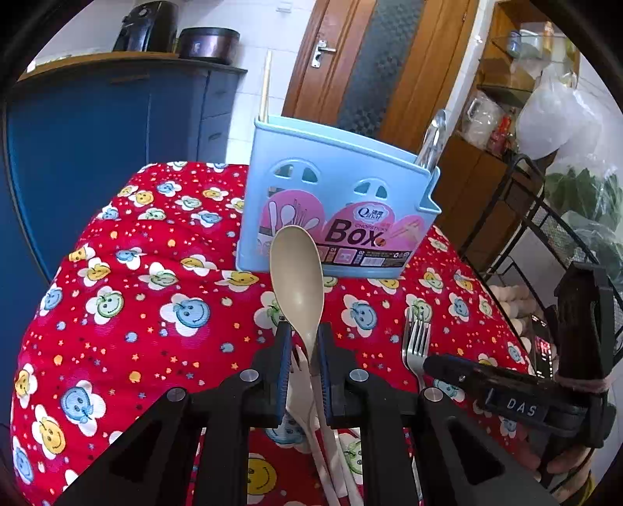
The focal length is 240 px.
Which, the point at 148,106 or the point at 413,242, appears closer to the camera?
the point at 413,242

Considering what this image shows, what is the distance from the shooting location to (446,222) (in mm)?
977

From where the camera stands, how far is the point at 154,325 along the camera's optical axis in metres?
0.148

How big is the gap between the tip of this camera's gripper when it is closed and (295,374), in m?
0.044

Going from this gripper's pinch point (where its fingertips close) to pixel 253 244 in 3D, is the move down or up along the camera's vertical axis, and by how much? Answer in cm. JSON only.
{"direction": "up", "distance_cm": 5.4}

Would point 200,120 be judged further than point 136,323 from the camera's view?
Yes

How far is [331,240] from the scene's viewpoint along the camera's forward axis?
0.207m

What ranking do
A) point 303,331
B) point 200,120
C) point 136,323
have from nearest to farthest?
point 303,331 < point 136,323 < point 200,120

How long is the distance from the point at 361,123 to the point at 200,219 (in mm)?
1249

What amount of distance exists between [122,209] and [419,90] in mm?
1450

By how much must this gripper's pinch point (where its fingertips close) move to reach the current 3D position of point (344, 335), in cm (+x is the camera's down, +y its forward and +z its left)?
(2.2, 6.1, -3.1)

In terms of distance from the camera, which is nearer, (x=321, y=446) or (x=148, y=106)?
(x=321, y=446)

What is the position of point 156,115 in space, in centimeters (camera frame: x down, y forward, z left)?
(-47.3, 52.8, 47.0)

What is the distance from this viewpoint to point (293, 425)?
13.1 cm

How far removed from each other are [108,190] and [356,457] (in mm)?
738

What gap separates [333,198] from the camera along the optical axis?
179 mm

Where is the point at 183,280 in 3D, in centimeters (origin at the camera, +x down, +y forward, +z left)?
(1.2, 19.7, 11.2)

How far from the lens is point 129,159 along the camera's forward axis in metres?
0.499

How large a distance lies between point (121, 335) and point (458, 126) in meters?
1.465

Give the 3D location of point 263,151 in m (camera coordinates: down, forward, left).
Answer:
(-0.080, 0.152, 0.031)

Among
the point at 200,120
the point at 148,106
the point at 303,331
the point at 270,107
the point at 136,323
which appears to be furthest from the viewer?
the point at 270,107

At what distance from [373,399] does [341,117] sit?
140.6 centimetres

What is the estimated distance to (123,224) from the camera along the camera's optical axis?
0.218 metres

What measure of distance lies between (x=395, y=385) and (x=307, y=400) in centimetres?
7.7

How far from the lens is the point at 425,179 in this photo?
177 millimetres

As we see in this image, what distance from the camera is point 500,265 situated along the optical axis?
544 mm

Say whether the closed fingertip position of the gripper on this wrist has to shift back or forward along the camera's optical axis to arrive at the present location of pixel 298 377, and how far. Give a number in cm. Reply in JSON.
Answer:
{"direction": "forward", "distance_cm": 2.0}
